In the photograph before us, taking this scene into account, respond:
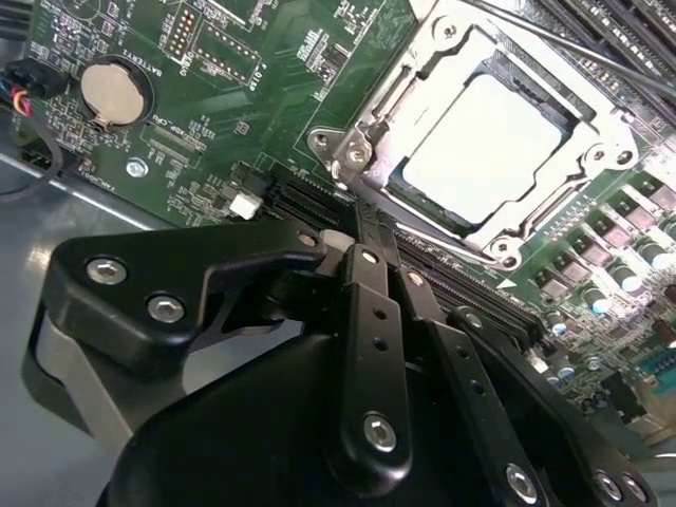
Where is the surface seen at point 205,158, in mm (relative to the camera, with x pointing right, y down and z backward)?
(-48, -34, -154)

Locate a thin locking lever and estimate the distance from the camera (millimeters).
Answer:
[423,236], 168 millimeters

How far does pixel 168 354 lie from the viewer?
0.067m

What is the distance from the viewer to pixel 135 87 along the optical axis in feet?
0.438

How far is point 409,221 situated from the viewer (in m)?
0.164

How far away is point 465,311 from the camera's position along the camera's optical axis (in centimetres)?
12.1

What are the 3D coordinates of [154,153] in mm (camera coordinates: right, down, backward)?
(-66, -36, -153)

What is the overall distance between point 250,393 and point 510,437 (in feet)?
0.151

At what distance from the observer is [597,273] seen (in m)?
0.179

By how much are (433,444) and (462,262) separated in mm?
113

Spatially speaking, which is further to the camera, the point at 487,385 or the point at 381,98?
the point at 381,98

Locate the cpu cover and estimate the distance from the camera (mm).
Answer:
(601, 127), 142 mm

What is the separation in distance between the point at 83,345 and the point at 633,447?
247 mm

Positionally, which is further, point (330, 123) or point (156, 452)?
point (330, 123)

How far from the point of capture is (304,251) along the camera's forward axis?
0.106 m

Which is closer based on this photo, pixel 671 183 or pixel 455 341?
pixel 455 341

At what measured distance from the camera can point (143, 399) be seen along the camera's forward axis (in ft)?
0.214

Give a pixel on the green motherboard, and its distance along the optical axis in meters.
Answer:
(211, 96), 0.141 meters

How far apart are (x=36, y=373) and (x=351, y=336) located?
0.191ft

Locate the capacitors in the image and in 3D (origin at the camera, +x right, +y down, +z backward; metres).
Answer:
(623,280), at (0.119, 0.012, -0.171)

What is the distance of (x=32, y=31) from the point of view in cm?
13.1
